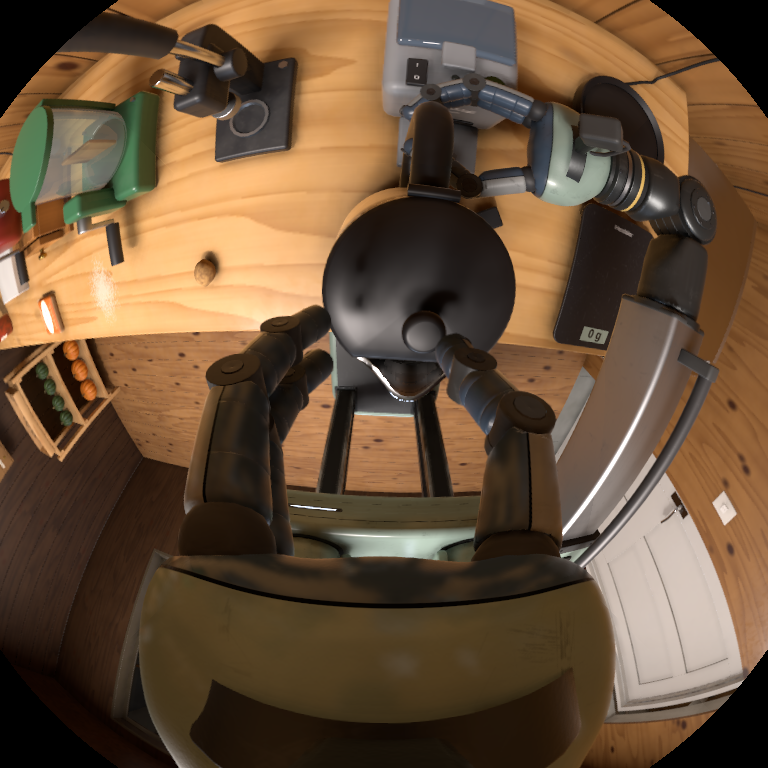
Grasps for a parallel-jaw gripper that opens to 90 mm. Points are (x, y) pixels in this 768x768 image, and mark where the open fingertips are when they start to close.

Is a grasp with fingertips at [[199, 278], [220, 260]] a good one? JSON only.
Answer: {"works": true}

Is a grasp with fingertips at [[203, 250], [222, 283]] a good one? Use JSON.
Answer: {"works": true}

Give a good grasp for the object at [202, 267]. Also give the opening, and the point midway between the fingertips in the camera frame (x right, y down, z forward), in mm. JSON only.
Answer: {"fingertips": [[195, 249], [225, 289]], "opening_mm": 77, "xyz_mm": [-242, -160, 317]}

